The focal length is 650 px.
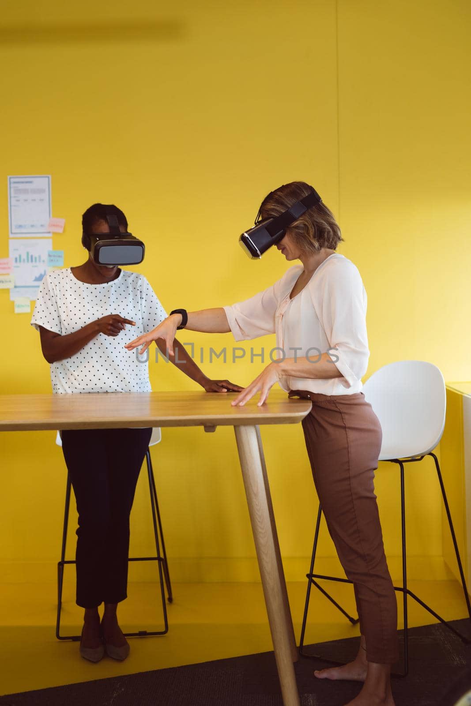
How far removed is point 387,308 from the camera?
3084mm

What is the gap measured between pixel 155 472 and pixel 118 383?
953mm

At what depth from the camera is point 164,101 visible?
309 centimetres

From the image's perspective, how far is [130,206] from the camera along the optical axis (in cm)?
311

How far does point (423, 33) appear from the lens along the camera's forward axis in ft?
9.87

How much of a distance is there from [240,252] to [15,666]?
1.96 m

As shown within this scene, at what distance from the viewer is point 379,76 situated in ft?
9.97

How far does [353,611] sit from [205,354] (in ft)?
4.32

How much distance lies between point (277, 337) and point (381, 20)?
72.6 inches

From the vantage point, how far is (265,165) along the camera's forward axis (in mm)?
3084

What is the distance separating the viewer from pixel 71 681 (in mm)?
2178

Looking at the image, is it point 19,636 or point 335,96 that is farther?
point 335,96

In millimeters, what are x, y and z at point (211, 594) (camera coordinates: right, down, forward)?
(-111, 1105, 2977)

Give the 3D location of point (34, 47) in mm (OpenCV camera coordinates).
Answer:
(-956, -1455, 3094)

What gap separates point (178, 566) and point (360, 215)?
6.22 ft

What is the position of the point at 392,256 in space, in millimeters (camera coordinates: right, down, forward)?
(740, -456, 3070)

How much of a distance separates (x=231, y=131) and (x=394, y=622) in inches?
88.2

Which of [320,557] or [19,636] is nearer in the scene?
[19,636]

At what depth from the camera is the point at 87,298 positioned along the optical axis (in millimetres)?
2338

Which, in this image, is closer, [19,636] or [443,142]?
[19,636]

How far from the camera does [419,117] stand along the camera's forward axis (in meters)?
3.03
